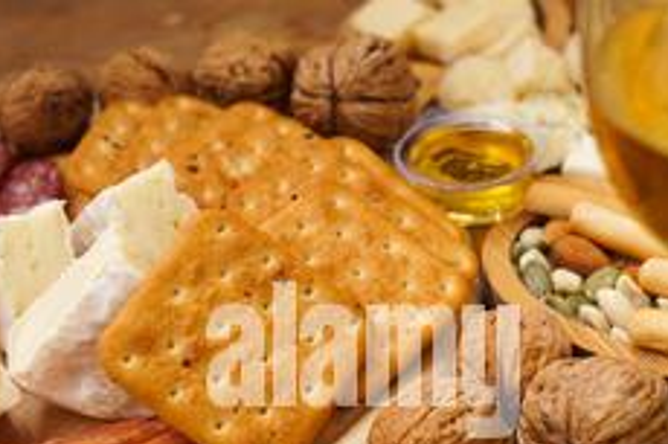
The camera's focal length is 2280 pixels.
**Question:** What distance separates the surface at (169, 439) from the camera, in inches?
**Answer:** 22.2 inches

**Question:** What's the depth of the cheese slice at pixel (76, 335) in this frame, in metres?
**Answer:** 0.566 metres

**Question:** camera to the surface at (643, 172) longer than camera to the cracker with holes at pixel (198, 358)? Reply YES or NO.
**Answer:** NO

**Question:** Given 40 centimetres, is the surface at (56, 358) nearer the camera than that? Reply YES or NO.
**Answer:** NO

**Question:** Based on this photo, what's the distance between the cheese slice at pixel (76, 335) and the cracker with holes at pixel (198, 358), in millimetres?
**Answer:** 31 millimetres

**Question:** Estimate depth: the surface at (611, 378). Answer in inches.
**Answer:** 21.0 inches

